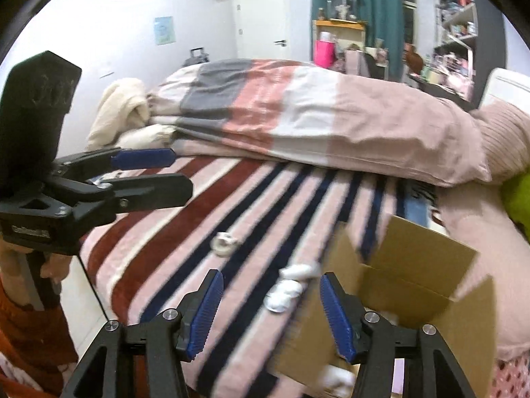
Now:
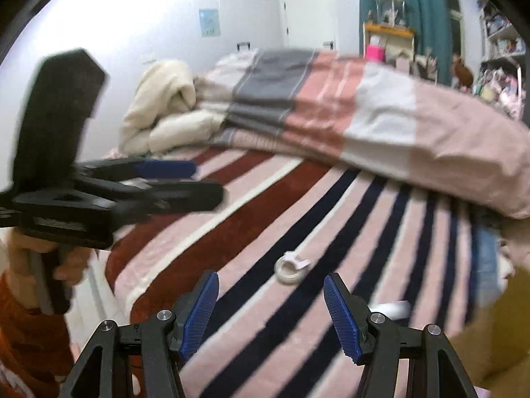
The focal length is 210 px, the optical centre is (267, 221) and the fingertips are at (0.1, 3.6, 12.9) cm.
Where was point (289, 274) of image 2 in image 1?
[221, 248]
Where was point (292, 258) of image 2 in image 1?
[224, 237]
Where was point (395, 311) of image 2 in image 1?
[307, 270]
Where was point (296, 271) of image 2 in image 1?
[226, 245]
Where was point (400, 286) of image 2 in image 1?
[315, 253]
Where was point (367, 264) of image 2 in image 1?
[286, 237]
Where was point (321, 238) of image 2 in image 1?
[248, 220]
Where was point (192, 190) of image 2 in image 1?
[154, 185]
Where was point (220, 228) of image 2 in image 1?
[173, 221]
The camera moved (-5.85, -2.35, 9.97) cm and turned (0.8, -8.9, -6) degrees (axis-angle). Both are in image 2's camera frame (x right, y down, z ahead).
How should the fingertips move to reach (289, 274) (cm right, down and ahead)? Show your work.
In image 1: (221, 248)
Lens distortion: small
Corrected for the turn = (221, 248) rotated by (-0.8, 8.9, 6) degrees = (252, 247)
Shift in x = 252 − 289 = -37 px
Pixels from centre = 252 − 267 = -15 px
Depth = (focal length × move right − pixels from centre × move ahead) ÷ shift = (210 × (-5.85) − (-15) × 9.97) ÷ (-37) = (-1228.5 − (-149.55)) ÷ (-37) = -1078.95 ÷ (-37) = 29.2 cm
Right of the camera = (x − centre x) × depth ÷ focal length = (289 − 267) × 29.2 ÷ 210 = 3.1 cm
Down from the camera = (y − centre y) × depth ÷ focal length = (274 − 221) × 29.2 ÷ 210 = 7.4 cm
From the fingertips = (right, down, depth) − fingertips = (3.1, 7.4, 29.2) − (0.1, 3.6, 12.9) = (3.0, 3.8, 16.3) cm
If I closed now, would that point be between the fingertips? no
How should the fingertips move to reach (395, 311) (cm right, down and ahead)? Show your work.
In image 1: (307, 270)
Lens distortion: too large to triangulate
Depth by eye ≈ 21.5 cm
Right of the camera ≈ 16.4 cm
Down from the camera ≈ 11.5 cm
From the fingertips = (right, down, depth) − fingertips = (16.4, 11.5, 21.5) − (0.1, 3.6, 12.9) = (16.3, 7.9, 8.6) cm
If I closed now, would that point be between the fingertips? no
